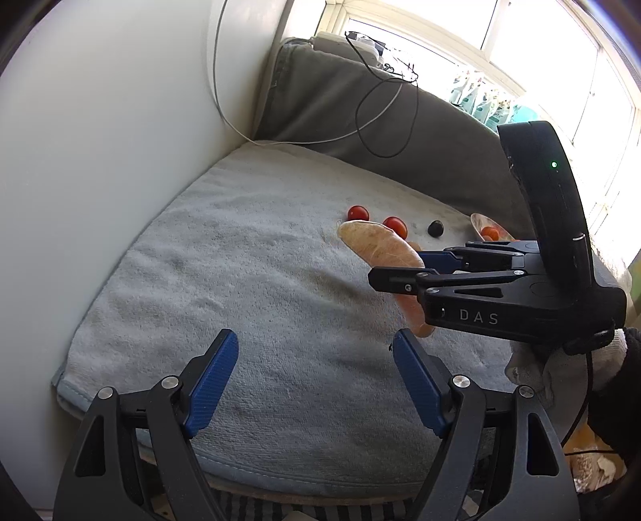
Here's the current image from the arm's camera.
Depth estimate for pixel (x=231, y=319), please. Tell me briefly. About 6.0 in from the camera.
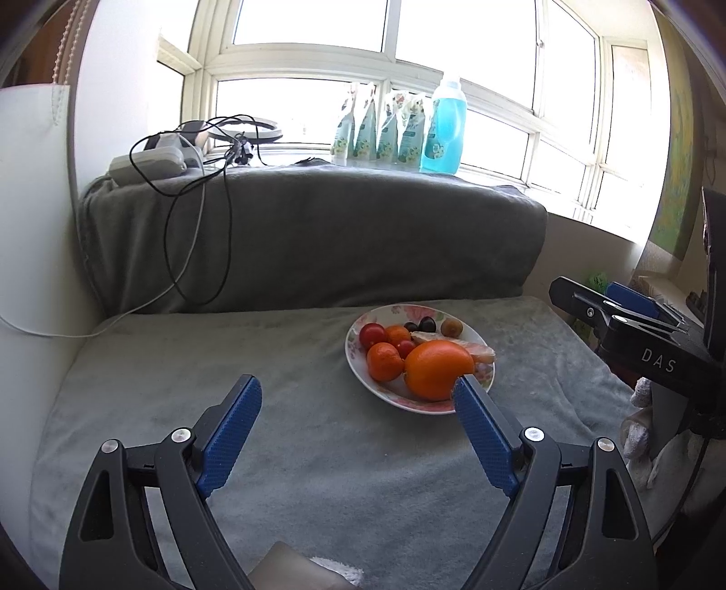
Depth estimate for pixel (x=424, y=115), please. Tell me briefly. About 25.1 in from the camera.
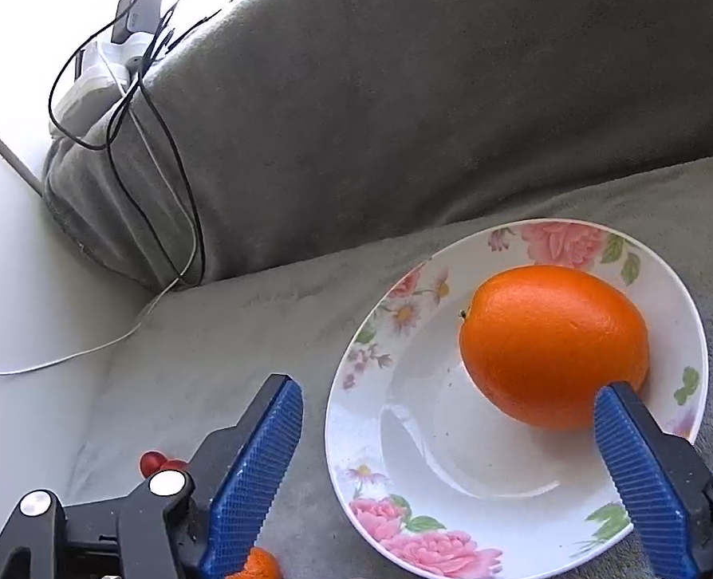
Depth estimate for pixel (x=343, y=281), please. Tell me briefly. About 14.0 in from the camera.
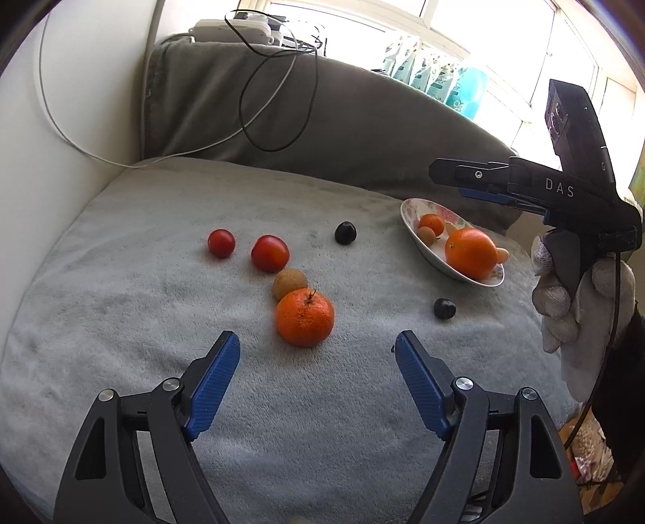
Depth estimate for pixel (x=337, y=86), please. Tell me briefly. About 11.4 in from the camera.
